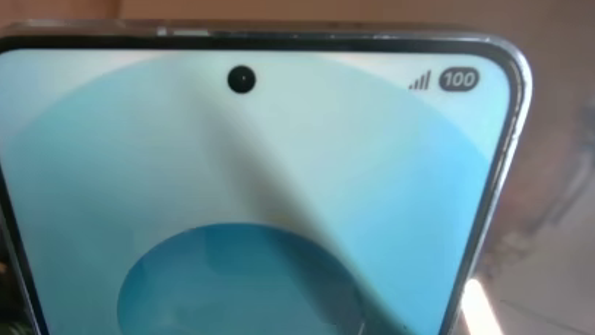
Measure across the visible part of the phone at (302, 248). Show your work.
Physical span ≈ 7.3 cm
Endpoints: (10, 248), (477, 248)
Span in pixels = 477 - 10 = 467 px
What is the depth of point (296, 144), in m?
0.065
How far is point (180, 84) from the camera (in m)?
0.061
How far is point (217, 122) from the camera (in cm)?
6.4
